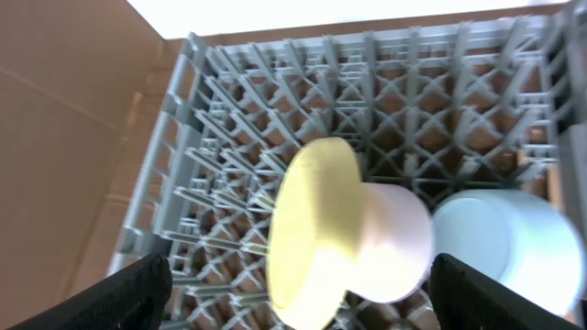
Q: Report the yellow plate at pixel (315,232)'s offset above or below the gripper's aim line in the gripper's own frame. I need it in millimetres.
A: 74 down
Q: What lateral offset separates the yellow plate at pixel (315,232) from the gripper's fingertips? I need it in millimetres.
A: 15 to the right
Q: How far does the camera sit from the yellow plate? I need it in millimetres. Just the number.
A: 227
